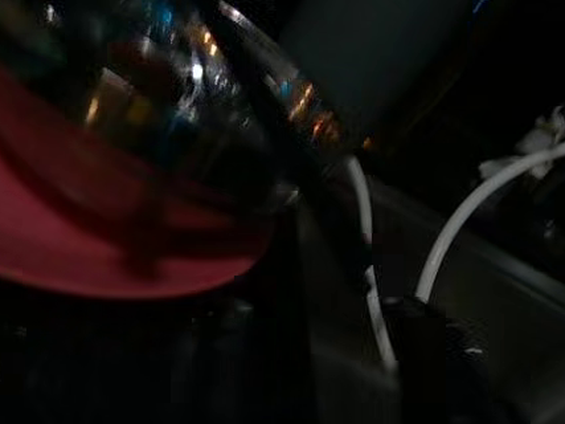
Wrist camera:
<question>Which object has the greater depth, the surface at [364, 53] or the surface at [520, 294]? Reply in plain English.</question>
<answer>Of the two, the surface at [364, 53] and the surface at [520, 294], the farther is the surface at [520, 294].</answer>
<question>Find the depth of the surface at [87, 411]. (Unit: cm) Reply in plain English.</question>
<answer>The camera sees the surface at [87, 411] at a depth of 14.9 centimeters.</answer>
<question>How far off is the surface at [520, 294] from the surface at [27, 80] in cm? Reply in plain English.</question>
<answer>Taking depth into account, the surface at [27, 80] and the surface at [520, 294] are 53.5 centimeters apart.</answer>
<question>How far into the scene is the surface at [27, 80], counting from the camera in cm? Reply in plain English.</question>
<answer>The range from the camera to the surface at [27, 80] is 17.3 centimeters.</answer>
<question>Check which of the surface at [95, 394] and the surface at [282, 85] is farther from the camera. Reply in plain English.</question>
<answer>Looking at the surface at [95, 394] and the surface at [282, 85], the one further back is the surface at [282, 85].</answer>
<question>Say how far the surface at [87, 411] is from the surface at [364, 53]. (Unit: cm) Reply in plain English.</question>
<answer>In the real scene, the surface at [87, 411] and the surface at [364, 53] are separated by 34.6 centimeters, point to point.</answer>
<question>What depth would a depth sensor at the camera report for the surface at [420, 24] in cm? Reply in plain English.</question>
<answer>The depth of the surface at [420, 24] is 41.2 centimeters.</answer>
